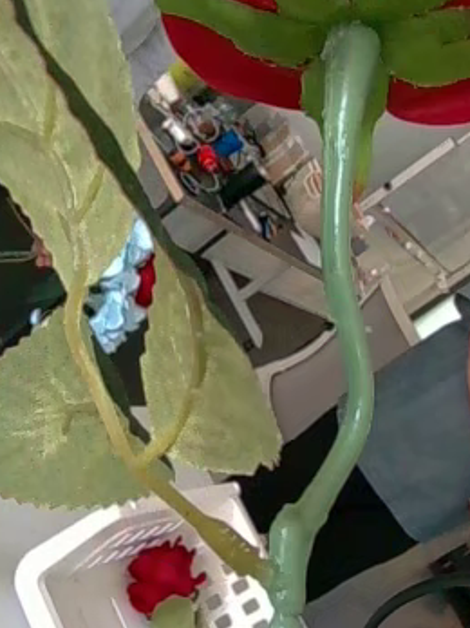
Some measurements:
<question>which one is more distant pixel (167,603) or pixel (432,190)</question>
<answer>pixel (432,190)</answer>
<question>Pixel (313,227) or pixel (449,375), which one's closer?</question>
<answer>pixel (449,375)</answer>
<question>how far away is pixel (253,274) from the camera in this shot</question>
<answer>3.98m</answer>
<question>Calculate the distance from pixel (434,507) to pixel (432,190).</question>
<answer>3.15m</answer>
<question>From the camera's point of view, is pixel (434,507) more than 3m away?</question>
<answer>no</answer>
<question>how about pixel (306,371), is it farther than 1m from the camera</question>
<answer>yes</answer>
